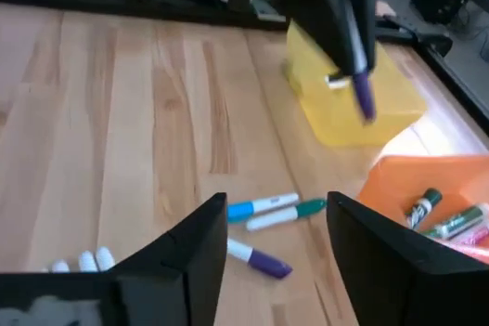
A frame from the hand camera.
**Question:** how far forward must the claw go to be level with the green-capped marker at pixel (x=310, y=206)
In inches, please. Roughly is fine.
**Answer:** about 6 inches

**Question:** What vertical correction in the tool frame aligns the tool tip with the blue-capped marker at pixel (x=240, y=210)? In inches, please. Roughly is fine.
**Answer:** down 3 inches

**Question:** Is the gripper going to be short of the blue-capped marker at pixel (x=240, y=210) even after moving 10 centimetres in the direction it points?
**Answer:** yes

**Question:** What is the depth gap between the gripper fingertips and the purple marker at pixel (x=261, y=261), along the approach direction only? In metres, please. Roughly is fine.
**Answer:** about 0.11 metres

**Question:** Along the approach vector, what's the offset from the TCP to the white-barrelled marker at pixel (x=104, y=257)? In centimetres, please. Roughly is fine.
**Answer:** about 9 centimetres

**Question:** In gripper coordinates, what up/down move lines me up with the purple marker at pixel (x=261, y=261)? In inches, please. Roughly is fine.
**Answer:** down 4 inches

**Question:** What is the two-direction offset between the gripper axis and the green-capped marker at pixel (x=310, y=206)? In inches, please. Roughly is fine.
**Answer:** right 2 inches, down 4 inches

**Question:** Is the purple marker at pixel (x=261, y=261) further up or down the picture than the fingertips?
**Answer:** down

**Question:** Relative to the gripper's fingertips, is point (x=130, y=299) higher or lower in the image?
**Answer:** lower

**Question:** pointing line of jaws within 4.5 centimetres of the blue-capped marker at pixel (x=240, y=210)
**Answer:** no

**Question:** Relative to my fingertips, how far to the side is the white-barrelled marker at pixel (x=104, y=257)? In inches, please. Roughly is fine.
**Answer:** left 5 inches

